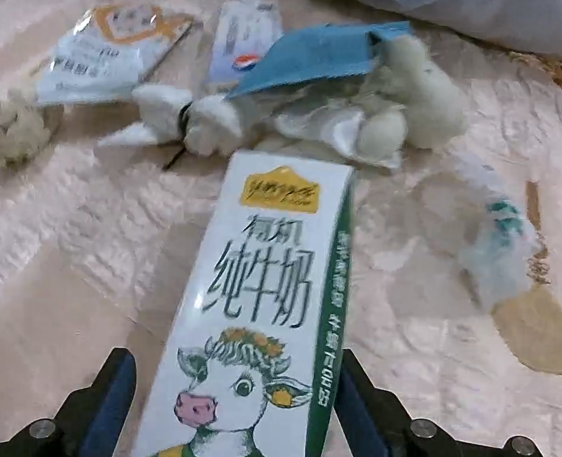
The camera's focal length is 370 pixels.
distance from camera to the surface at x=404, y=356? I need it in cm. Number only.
12.9
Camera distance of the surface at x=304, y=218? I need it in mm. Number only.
120
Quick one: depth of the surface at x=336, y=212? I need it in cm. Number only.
12.1
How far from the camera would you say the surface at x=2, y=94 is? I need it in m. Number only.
0.232
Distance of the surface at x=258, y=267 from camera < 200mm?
yes
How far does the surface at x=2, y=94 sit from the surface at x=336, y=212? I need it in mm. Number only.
300
